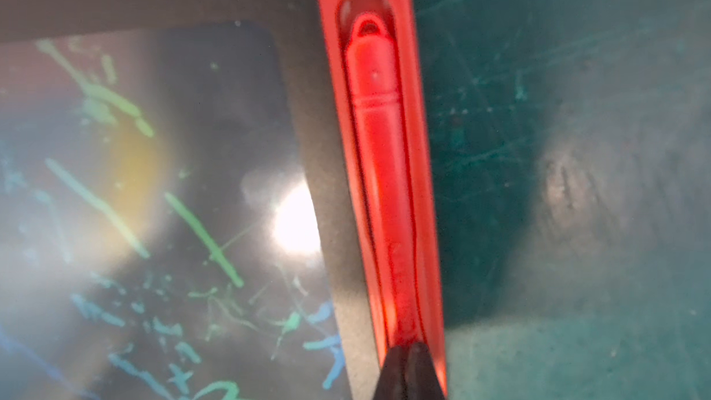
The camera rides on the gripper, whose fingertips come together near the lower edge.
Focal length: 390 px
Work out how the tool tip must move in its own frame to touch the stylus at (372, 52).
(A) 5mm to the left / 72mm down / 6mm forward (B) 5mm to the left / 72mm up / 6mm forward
B
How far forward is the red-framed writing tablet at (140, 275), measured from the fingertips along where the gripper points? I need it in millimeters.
9mm
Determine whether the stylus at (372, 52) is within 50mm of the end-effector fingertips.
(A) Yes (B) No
B
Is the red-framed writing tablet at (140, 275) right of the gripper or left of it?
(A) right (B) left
B
